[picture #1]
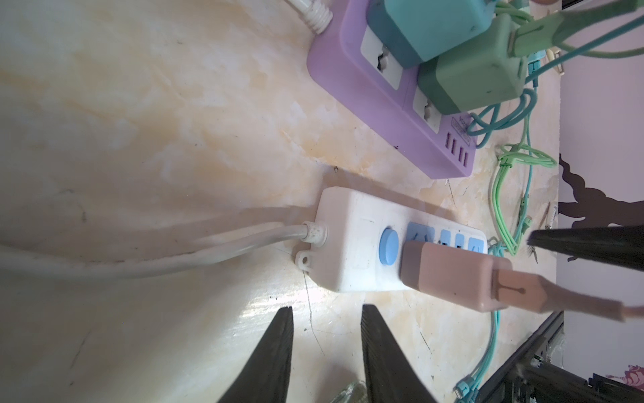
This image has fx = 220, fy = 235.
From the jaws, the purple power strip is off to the right as seen in the photo.
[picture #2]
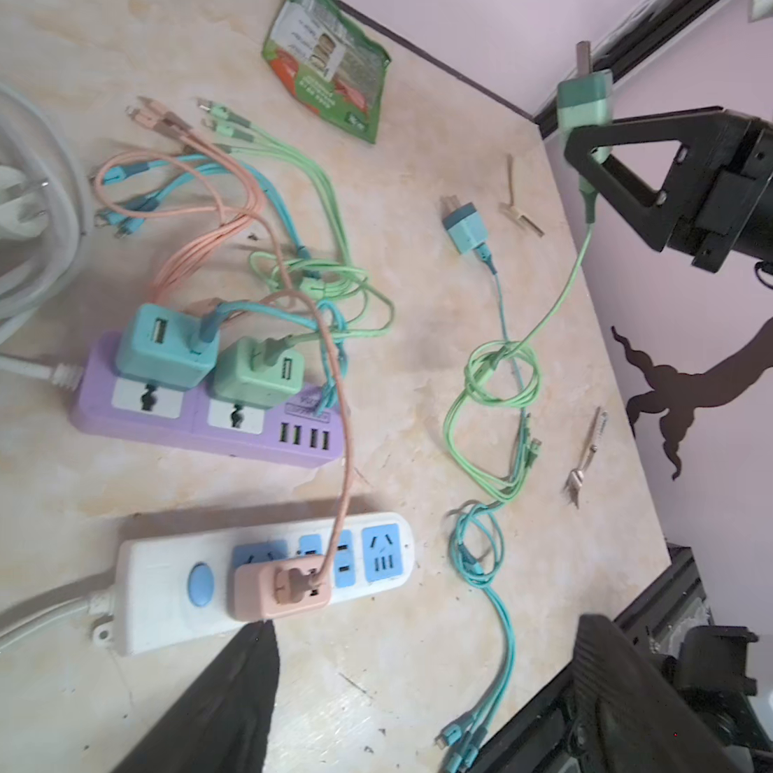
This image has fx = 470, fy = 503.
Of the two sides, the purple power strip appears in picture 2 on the left.
